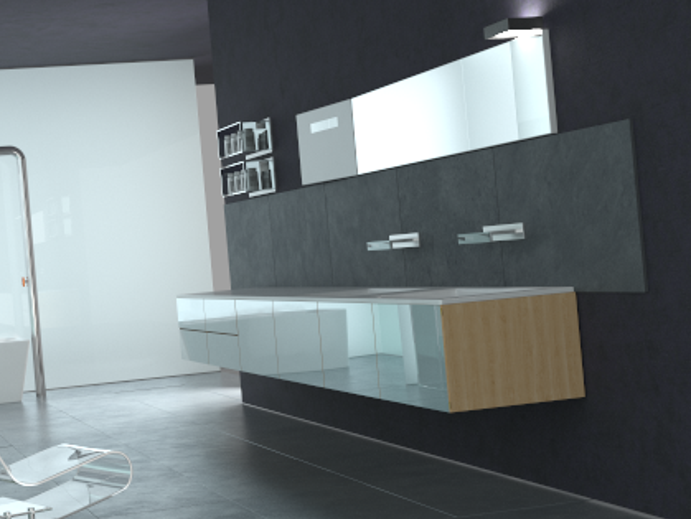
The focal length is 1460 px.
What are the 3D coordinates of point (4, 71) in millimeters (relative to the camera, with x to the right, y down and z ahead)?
(-3960, -2189, 16663)

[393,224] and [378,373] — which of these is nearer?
[378,373]

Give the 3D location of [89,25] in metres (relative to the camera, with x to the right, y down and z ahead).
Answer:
(-2.54, -2.33, 14.33)

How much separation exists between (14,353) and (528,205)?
29.3 feet

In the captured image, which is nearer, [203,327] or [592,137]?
[592,137]

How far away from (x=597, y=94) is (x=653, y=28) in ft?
1.88

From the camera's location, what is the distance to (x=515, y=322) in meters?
7.42

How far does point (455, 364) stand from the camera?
7306mm

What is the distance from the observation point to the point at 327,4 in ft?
34.6

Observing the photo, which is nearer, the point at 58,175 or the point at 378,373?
the point at 378,373

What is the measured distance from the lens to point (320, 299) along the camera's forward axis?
8.96 meters

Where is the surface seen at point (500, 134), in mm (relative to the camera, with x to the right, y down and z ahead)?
(833, -683, 8093)

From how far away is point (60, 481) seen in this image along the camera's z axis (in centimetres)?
947

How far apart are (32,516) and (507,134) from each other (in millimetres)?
3322

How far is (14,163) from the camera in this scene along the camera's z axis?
16683 mm

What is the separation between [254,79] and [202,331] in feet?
7.30

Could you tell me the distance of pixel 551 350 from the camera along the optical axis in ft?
24.6

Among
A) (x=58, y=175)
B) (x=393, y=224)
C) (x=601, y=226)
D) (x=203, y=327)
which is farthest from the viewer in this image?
(x=58, y=175)

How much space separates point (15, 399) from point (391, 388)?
8.43 metres

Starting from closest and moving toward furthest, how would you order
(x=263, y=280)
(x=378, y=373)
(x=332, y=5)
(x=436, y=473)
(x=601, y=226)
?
(x=601, y=226)
(x=378, y=373)
(x=436, y=473)
(x=332, y=5)
(x=263, y=280)

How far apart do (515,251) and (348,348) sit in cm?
116

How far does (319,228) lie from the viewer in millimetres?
11090

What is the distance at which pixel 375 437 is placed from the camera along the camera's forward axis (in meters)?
10.4
